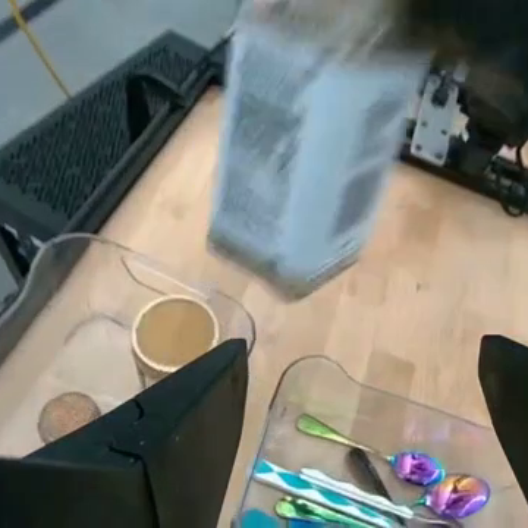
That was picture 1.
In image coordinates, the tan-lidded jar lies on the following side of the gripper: left.
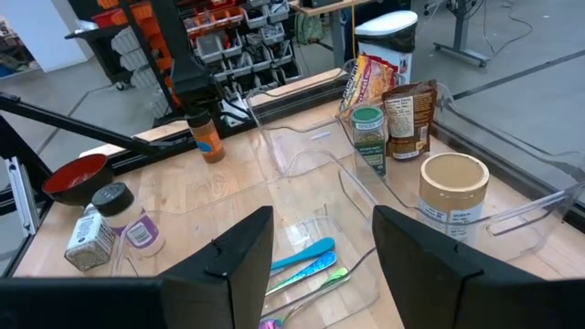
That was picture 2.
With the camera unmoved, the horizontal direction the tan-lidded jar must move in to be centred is left.
